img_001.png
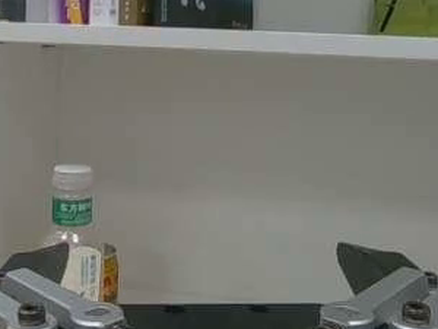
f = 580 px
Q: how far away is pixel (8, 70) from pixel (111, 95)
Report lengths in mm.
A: 171 millimeters
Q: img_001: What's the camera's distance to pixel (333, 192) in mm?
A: 750 millimeters
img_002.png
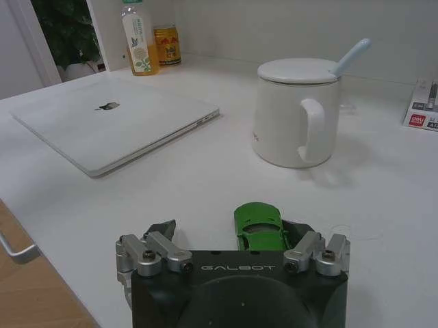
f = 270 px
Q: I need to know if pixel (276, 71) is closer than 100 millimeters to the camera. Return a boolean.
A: false
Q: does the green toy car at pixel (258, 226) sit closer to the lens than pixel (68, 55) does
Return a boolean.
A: true
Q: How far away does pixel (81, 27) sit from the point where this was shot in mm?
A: 2192 millimeters
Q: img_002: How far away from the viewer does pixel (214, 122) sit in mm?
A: 390 millimeters
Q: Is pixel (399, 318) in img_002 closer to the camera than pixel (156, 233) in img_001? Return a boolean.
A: true
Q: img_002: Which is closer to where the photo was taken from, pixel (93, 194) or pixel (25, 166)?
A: pixel (93, 194)
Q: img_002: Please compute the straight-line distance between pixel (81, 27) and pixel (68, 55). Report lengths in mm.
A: 274 millimeters
